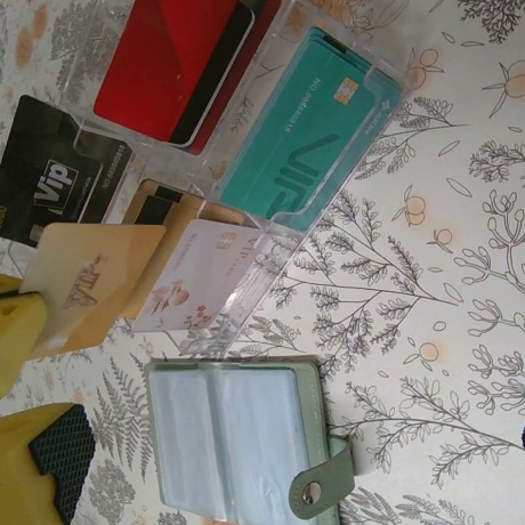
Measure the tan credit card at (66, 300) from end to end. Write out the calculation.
True span ≈ 6.8 cm
Opposite edges: (36, 356), (107, 225)
Span in pixels = √((107 − 36)² + (356 − 225)²) = 149 px
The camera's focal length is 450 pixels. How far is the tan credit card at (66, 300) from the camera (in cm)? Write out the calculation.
Depth = focal length × true span ÷ span in pixels = 450 × 6.8 ÷ 149 = 20.5 cm
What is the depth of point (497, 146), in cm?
19.0
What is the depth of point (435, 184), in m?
0.206
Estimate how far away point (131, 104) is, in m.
0.205
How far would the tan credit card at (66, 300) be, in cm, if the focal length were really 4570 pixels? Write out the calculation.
Depth = focal length × true span ÷ span in pixels = 4570 × 6.8 ÷ 149 = 208.6 cm
